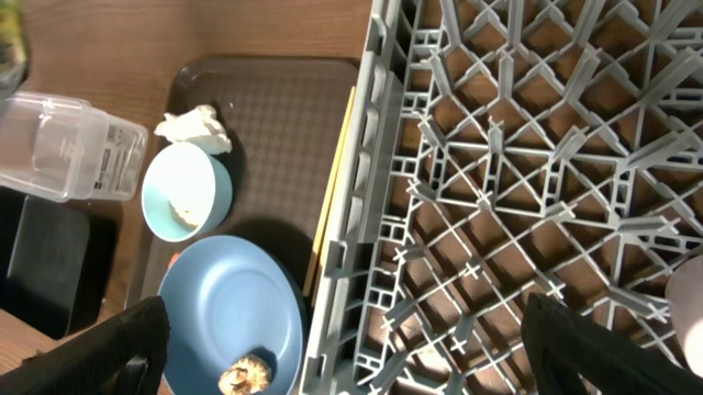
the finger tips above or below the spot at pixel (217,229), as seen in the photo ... Below.
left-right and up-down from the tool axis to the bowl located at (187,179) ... Left 0.210 metres, down 0.100 metres.
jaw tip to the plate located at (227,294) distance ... 0.378 metres.
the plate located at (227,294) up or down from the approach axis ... Down.
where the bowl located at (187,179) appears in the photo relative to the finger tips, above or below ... Above.
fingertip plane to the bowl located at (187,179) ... 0.353 metres.
